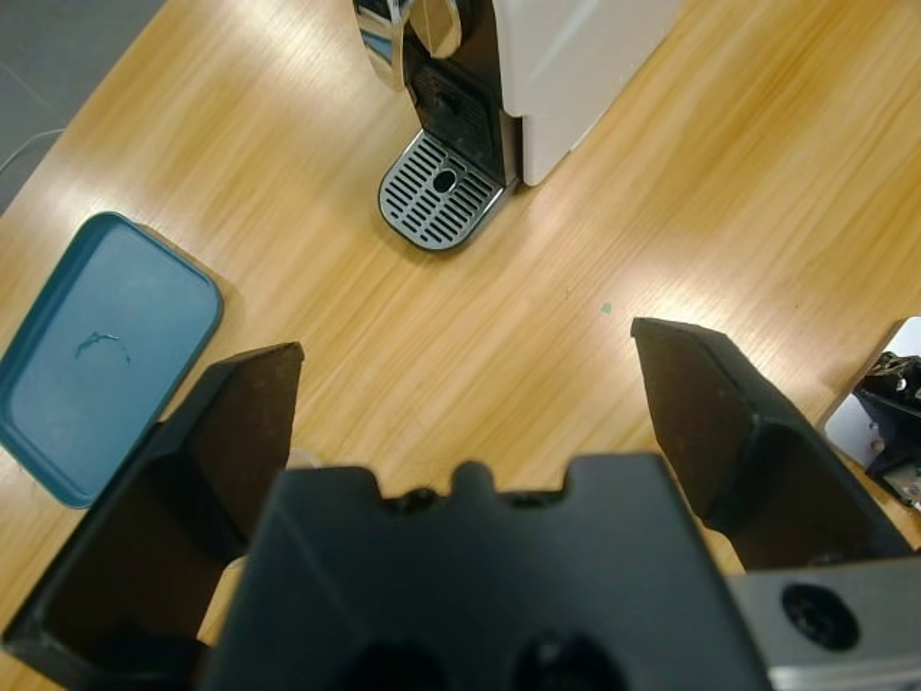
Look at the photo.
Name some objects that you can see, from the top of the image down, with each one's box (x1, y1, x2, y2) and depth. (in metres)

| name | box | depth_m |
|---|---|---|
| white coffee machine | [353, 0, 679, 250] | 0.220 |
| blue plastic tray | [0, 213, 222, 507] | 0.383 |
| black and white device | [825, 317, 921, 511] | 0.290 |

